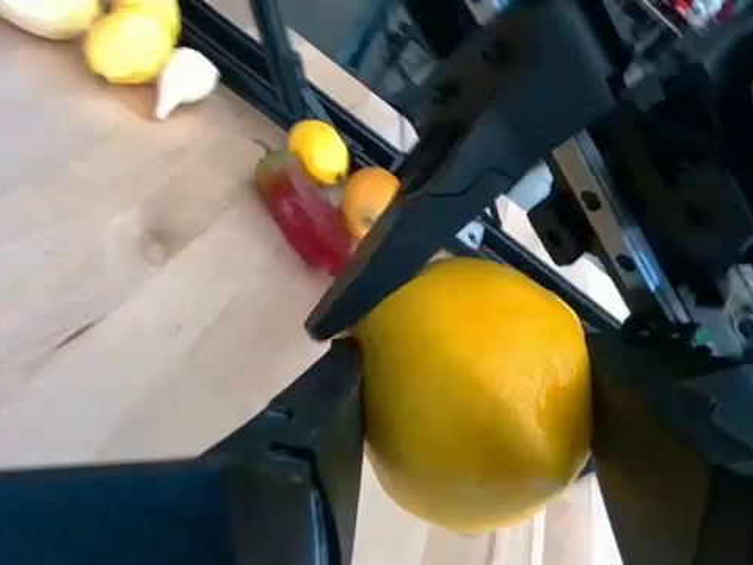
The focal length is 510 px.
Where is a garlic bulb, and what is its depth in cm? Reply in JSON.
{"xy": [189, 77], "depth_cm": 41.2}
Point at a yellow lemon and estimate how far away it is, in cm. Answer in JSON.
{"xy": [129, 44], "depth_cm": 38.5}
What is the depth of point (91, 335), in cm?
28.2
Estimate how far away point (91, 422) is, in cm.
25.6
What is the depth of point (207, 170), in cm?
40.6
